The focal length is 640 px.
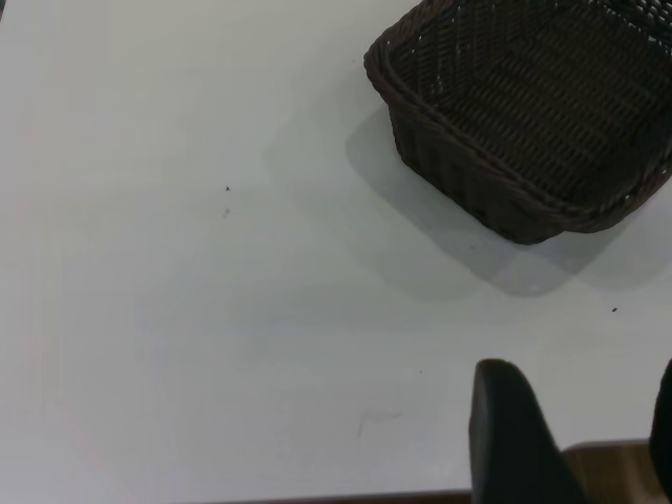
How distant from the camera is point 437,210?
49.0cm

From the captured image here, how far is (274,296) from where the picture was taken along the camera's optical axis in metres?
0.458

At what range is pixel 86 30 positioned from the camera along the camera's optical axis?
57.4cm

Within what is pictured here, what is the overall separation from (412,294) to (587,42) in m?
0.276

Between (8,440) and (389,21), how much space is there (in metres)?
0.447

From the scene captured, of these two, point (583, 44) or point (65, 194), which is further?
point (583, 44)

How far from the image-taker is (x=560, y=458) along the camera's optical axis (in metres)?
0.093

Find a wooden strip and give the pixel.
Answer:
(609, 466)

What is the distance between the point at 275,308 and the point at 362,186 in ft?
0.395

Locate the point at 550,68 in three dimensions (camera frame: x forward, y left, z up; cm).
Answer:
(53.6, -17.1, 15.8)

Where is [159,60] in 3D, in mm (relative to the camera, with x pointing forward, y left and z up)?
(559, 159, 172)

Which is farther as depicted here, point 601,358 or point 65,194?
point 65,194

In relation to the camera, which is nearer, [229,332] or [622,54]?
[229,332]

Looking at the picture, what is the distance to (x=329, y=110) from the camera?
1.752 ft

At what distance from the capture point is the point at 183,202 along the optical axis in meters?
0.494

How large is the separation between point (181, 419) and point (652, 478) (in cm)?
35.1

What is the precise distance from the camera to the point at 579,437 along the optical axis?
415 millimetres

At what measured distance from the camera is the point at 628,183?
1.292 feet
